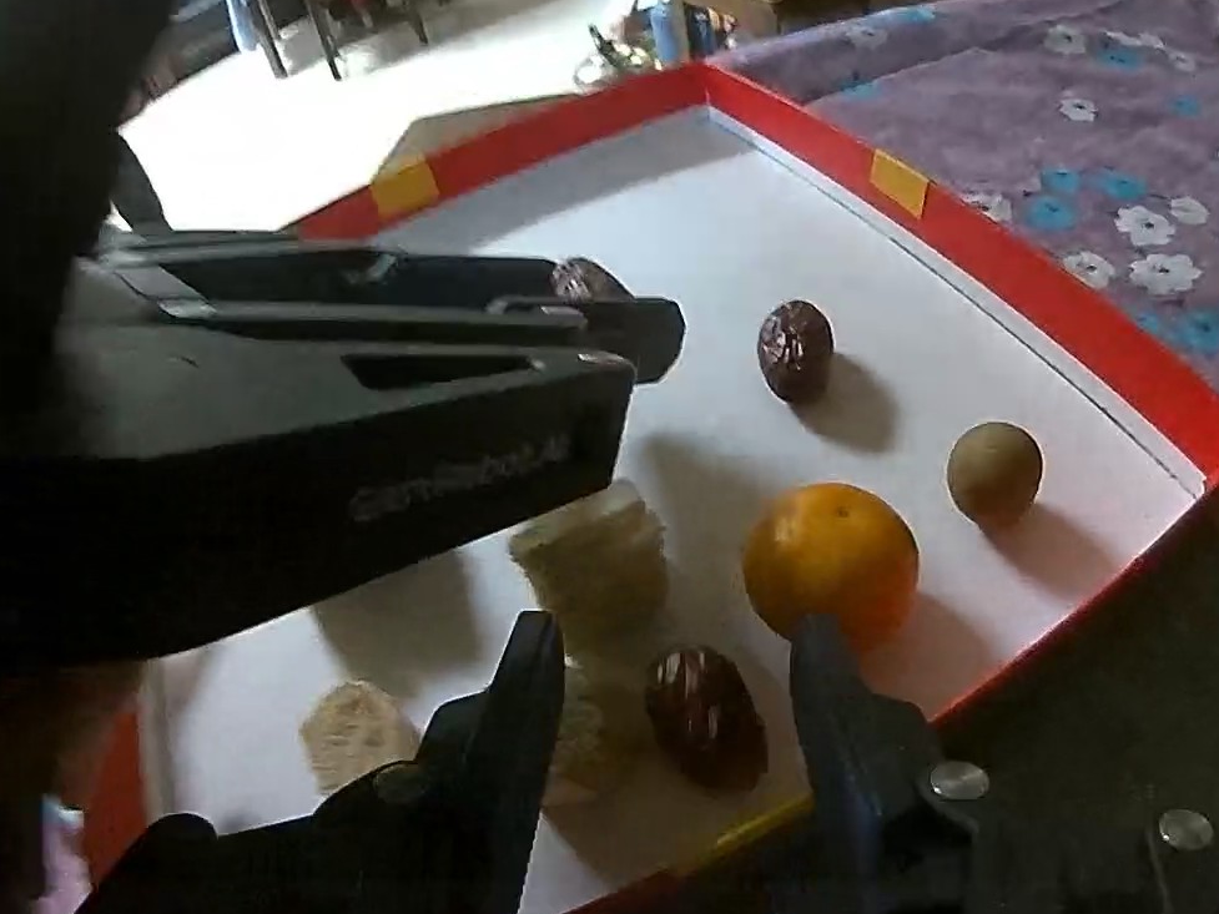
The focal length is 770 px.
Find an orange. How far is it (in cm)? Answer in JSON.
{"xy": [827, 549], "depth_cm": 13.2}
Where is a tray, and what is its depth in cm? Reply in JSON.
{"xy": [716, 195], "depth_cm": 26.5}
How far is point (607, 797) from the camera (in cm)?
13.5
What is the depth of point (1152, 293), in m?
0.211
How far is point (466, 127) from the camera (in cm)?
95.8
